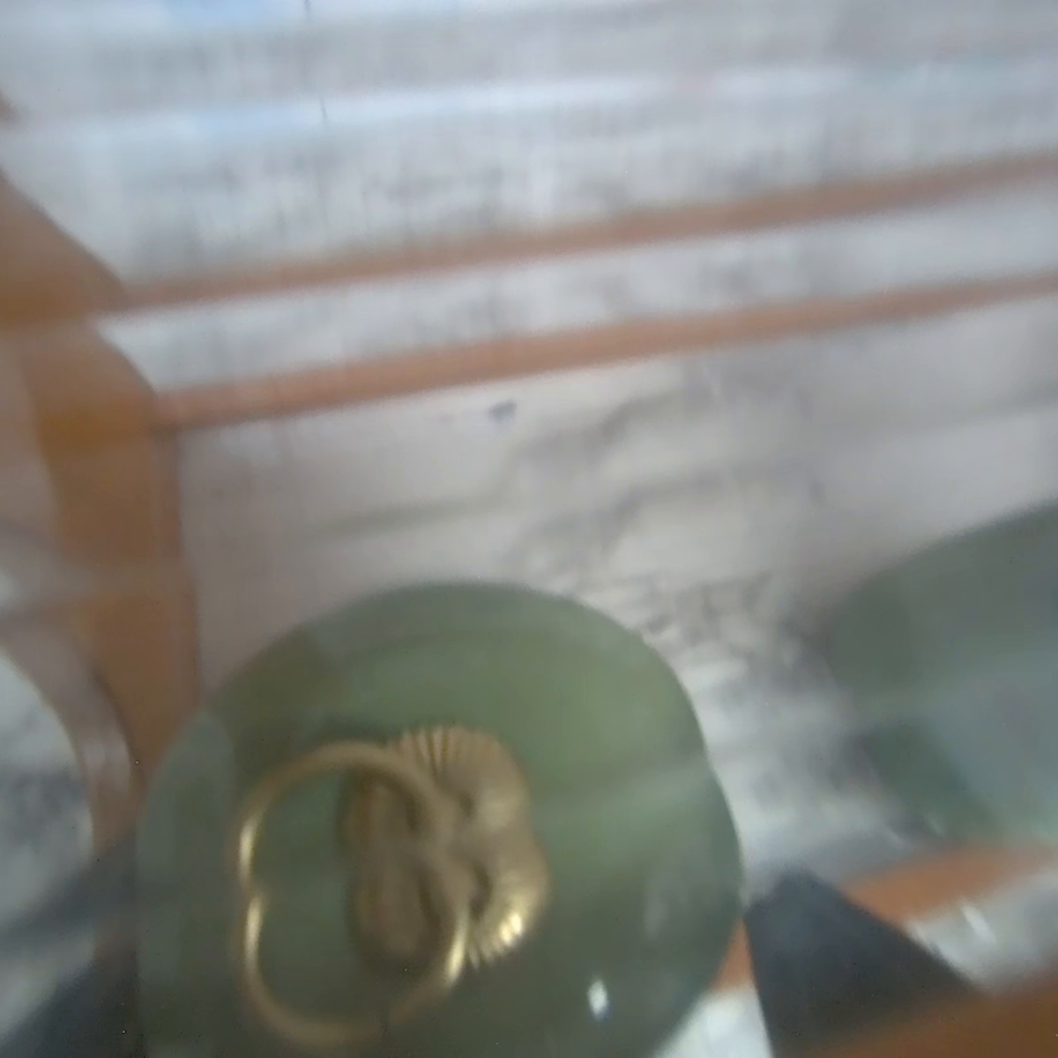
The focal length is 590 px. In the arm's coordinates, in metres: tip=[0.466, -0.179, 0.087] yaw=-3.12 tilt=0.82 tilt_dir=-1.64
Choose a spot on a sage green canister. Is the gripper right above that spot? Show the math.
Sage green canister: pixel (438, 795)
Where the gripper would land: (468, 874)
Error right in the image ≈ -0.007 m
Error up in the image ≈ 0.012 m
Image right, in the arm's axes = (cos(yaw), sin(yaw)) = (cos(-3.12), sin(-3.12)) = (-1.000, -0.022)
Image up, in the arm's axes = (-sin(yaw), cos(yaw)) = (0.022, -1.000)
Move = error right · image right + error up · image up = -0.007 · (-1.000, -0.022) + 0.012 · (0.022, -1.000) = (0.007, -0.012) m
New position = tip + move = (0.466, -0.179) + (0.007, -0.012) = (0.473, -0.191) m
Length of the move = √(0.007² + (-0.012)²) = 0.014 m
Lined up (within 0.02 m)? 0.014 < 0.02, so yes
